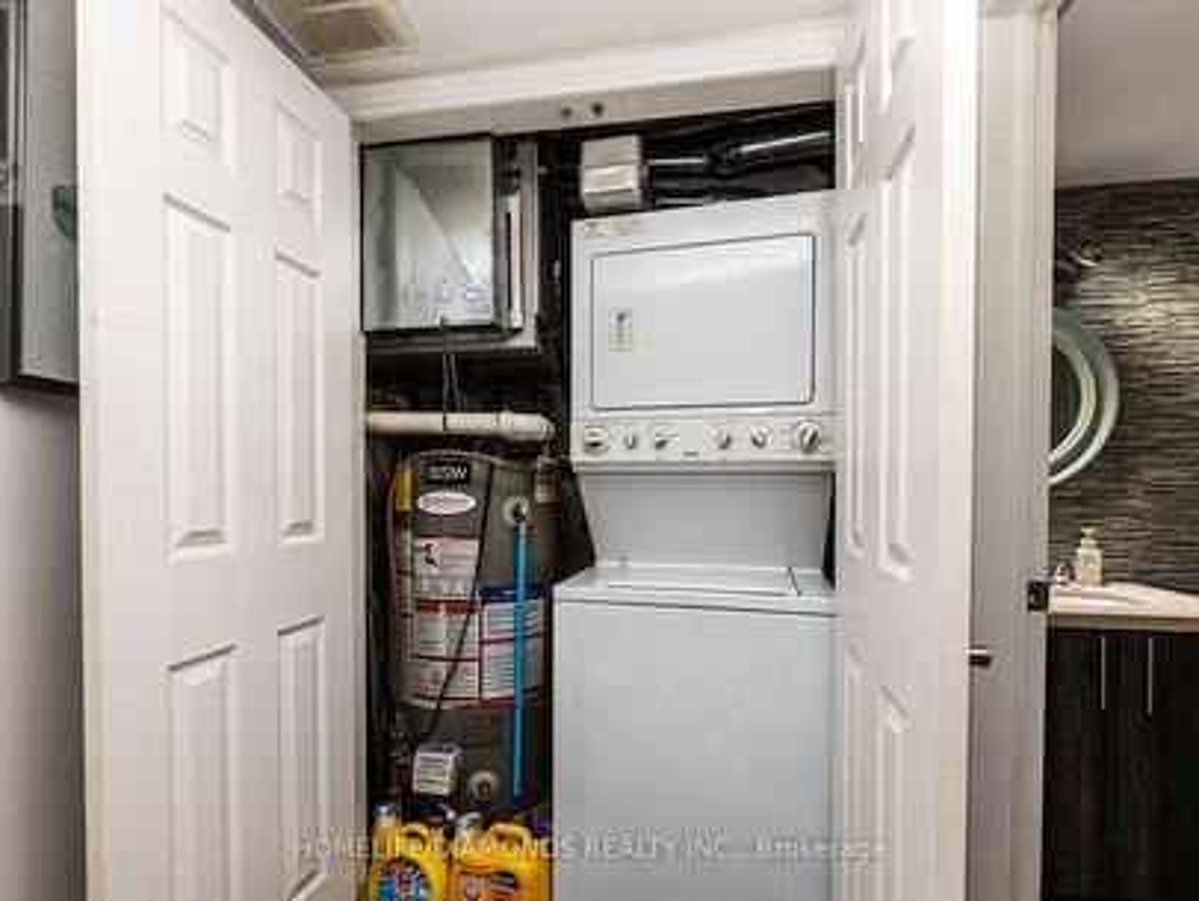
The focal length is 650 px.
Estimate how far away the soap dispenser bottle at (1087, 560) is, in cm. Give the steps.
Endpoints: (1088, 527), (1087, 586)
Actual size ≈ 19.1 cm
Size in the image = √((1088 − 1087)² + (586 − 527)²) = 59 px
Depth = focal length × actual size ÷ size in the image = 650 × 19.1 ÷ 59 = 210.4 cm
